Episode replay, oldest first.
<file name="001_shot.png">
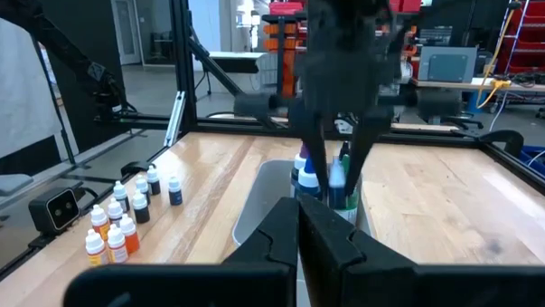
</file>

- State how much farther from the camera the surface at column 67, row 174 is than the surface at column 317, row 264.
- 222.9 cm
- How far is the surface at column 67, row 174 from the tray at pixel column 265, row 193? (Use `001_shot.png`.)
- 249.9 cm
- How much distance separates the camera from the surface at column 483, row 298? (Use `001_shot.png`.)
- 3.7 cm
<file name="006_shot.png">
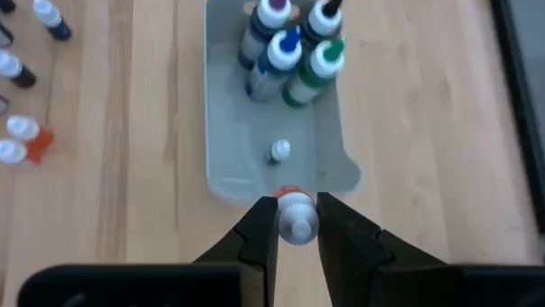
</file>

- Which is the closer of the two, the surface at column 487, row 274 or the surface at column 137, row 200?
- The surface at column 487, row 274
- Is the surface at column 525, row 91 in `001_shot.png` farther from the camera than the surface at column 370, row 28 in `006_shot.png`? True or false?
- True
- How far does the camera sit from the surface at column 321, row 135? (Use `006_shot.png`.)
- 33.6 cm
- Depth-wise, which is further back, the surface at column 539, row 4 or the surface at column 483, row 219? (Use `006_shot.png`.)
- The surface at column 539, row 4
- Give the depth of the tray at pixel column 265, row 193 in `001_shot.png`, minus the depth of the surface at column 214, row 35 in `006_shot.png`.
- 10.9 cm
